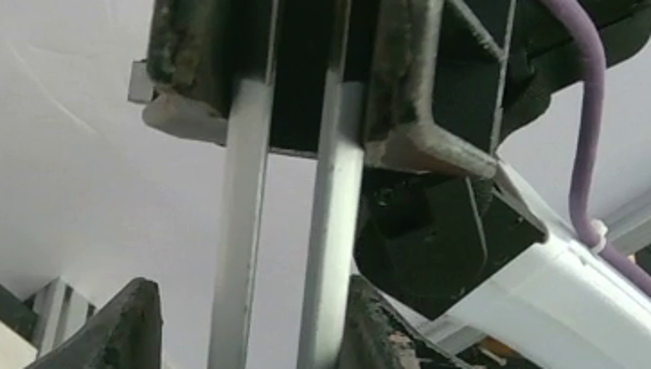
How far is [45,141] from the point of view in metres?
0.630

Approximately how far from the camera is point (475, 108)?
0.486 ft

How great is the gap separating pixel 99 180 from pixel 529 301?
0.437m

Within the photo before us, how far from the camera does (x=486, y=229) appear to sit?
28.9 centimetres

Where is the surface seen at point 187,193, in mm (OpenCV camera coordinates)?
(-123, 8, 679)

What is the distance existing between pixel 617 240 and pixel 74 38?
0.529 metres

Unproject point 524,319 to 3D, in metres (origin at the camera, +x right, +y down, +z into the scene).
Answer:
(0.082, 0.056, 0.333)

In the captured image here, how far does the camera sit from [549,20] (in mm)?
246

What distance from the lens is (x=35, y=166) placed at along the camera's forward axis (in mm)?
641

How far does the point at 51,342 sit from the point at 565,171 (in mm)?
475

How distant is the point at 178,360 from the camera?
78.3 cm

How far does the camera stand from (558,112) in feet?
2.230

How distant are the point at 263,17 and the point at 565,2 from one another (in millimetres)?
166

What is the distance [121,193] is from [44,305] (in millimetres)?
128

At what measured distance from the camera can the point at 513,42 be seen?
248 millimetres

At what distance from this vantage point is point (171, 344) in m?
0.770

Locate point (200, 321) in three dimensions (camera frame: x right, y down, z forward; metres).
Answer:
(-0.125, 0.135, 0.758)
